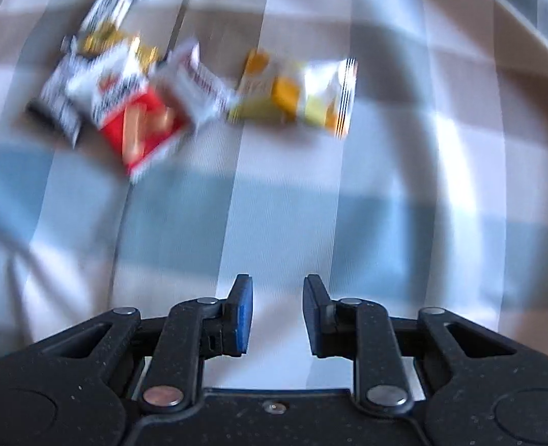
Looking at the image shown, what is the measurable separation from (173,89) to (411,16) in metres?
0.19

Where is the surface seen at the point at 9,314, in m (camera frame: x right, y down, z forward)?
(-0.180, 0.066, 0.209)

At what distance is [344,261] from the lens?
0.23 meters

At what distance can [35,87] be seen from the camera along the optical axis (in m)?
0.23

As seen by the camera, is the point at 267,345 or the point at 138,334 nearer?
the point at 138,334

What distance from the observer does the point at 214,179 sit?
230 millimetres

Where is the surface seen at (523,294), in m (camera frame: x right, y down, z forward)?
(0.179, 0.054, 0.227)

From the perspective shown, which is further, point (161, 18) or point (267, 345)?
point (161, 18)

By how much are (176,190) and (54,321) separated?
0.385 ft

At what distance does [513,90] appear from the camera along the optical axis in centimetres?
25.2

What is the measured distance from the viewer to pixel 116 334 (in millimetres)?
79

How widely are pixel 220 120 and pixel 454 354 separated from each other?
0.20 meters

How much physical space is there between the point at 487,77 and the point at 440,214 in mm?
129

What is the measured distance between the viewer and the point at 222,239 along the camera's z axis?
22.5cm

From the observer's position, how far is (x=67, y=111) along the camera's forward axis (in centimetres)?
21.4

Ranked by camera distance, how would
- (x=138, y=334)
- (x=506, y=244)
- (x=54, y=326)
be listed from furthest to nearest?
1. (x=506, y=244)
2. (x=54, y=326)
3. (x=138, y=334)

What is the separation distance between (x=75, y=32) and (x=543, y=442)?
0.34m

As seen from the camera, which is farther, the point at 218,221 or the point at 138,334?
the point at 218,221

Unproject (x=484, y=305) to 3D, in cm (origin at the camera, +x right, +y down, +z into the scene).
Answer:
(14.1, 5.8, 22.5)

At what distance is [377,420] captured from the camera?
53mm

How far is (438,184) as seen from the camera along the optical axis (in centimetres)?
23.1

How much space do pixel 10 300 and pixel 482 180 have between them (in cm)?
33.8

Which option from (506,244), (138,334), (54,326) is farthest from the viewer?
(506,244)
